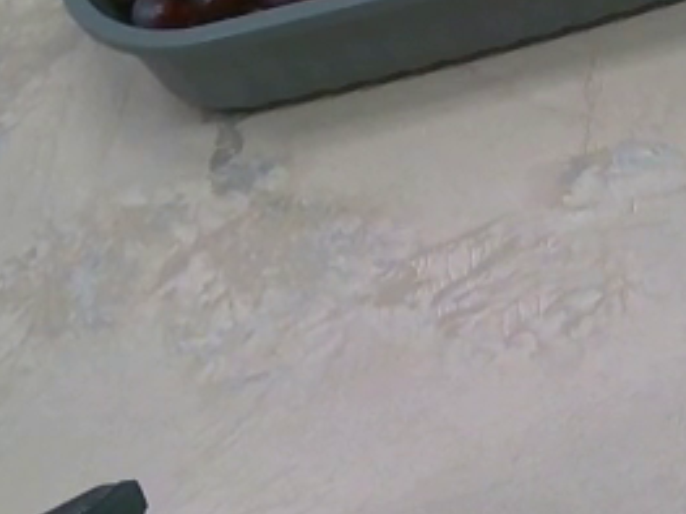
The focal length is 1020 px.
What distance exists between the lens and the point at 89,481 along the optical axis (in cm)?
37.6

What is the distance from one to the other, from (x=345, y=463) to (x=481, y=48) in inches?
7.15

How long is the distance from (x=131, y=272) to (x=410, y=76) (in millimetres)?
140

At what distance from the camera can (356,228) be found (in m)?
0.404

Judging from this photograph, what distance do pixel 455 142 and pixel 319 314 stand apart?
0.296ft

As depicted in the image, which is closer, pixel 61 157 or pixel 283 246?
pixel 283 246

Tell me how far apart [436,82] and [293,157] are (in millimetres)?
67

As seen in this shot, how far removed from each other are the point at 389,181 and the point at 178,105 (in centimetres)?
10.9

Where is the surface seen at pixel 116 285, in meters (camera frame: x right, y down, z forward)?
(-0.088, 0.012, 0.420)

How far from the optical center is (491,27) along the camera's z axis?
411 millimetres

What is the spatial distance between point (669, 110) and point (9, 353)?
276mm

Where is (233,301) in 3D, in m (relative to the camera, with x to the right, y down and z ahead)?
(-0.041, 0.018, 0.401)

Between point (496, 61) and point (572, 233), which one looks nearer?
point (572, 233)

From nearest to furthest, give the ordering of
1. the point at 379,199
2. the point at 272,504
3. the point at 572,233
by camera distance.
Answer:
the point at 272,504 → the point at 572,233 → the point at 379,199

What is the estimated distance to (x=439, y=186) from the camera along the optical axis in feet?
1.322

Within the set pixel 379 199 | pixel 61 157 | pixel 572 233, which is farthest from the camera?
pixel 61 157

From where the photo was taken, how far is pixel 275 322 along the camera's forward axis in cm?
39.1

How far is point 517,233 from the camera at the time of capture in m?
0.382

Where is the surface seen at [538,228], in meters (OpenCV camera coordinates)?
(0.074, -0.011, 0.381)

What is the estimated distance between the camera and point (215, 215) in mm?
426

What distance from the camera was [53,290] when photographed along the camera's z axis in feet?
1.401

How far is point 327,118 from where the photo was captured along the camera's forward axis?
436 millimetres

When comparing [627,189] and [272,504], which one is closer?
[272,504]
